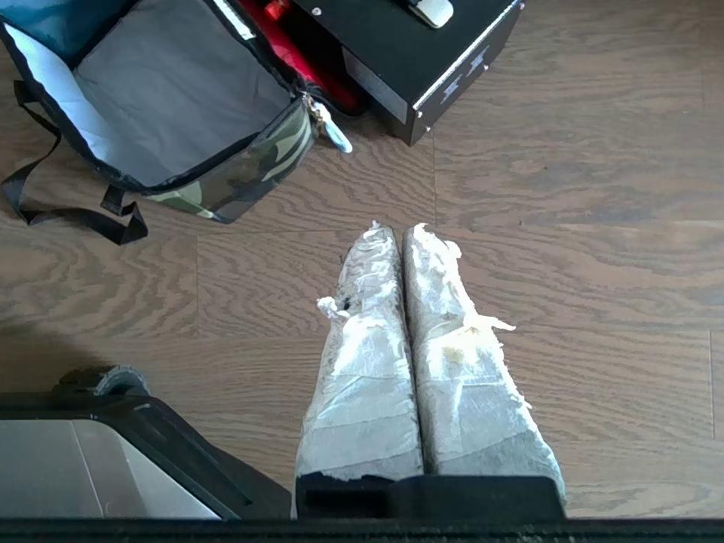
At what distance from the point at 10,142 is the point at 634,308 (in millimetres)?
808

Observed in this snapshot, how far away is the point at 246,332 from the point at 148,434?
240mm

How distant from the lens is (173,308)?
60.5 centimetres

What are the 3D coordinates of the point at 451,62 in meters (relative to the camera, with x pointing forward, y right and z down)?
(0.452, 0.083, -0.194)

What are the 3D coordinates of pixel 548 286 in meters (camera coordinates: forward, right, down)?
(0.577, 0.221, 0.017)

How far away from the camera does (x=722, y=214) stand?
0.569 m

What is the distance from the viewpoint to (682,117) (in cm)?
57.4

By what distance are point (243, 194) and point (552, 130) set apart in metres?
0.370

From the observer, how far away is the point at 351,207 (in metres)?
0.594

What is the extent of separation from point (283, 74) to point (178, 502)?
38.2 centimetres

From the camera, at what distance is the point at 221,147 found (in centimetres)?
60.1

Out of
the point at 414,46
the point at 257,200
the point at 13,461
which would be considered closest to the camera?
the point at 13,461

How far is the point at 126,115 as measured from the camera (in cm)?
61.1

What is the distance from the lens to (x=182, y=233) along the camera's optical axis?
607mm

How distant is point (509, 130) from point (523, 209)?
9.7 cm

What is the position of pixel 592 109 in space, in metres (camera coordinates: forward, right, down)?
(0.580, 0.274, -0.193)

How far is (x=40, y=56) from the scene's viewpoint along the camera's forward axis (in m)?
0.501

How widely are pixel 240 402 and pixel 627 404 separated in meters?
0.463

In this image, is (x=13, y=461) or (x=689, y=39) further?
(x=689, y=39)

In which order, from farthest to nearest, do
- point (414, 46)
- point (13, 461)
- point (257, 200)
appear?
point (257, 200) > point (414, 46) > point (13, 461)

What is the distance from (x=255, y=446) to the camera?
0.597 metres

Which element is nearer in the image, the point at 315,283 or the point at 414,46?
the point at 414,46
